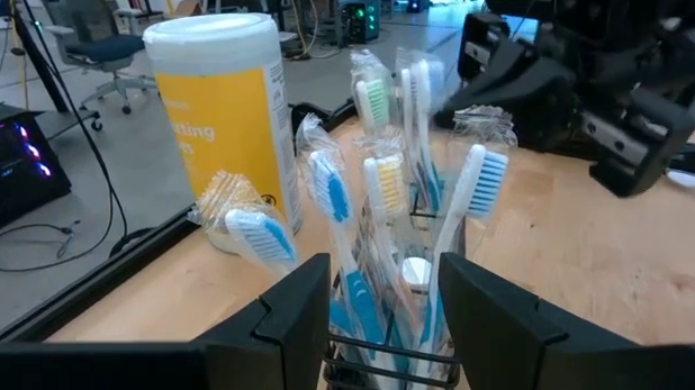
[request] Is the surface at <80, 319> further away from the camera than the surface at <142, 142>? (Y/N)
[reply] N.
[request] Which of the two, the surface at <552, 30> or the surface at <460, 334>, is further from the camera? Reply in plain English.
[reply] The surface at <552, 30> is further.
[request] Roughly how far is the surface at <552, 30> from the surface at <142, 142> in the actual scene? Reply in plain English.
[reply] Roughly 2782 mm.
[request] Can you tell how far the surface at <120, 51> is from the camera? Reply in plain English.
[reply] 2920 mm from the camera.
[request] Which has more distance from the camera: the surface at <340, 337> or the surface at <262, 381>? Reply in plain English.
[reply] It would be the surface at <340, 337>.
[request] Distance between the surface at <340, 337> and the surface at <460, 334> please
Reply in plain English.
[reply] Just about 103 mm.
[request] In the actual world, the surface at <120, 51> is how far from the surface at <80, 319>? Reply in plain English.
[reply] Looks like 3297 mm.
